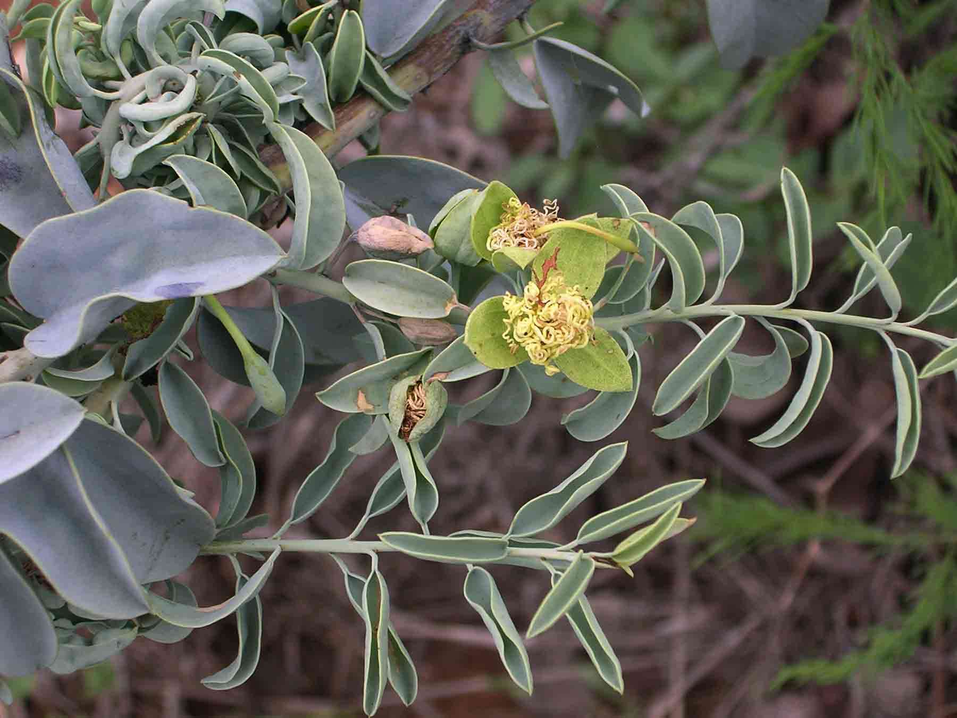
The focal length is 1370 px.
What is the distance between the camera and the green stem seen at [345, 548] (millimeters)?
322
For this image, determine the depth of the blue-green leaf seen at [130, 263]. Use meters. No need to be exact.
0.29
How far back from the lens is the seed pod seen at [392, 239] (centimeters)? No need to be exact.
32
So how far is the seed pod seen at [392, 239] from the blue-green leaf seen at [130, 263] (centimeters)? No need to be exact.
6
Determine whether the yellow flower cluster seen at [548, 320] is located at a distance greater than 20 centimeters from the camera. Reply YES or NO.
YES
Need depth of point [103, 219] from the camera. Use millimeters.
290
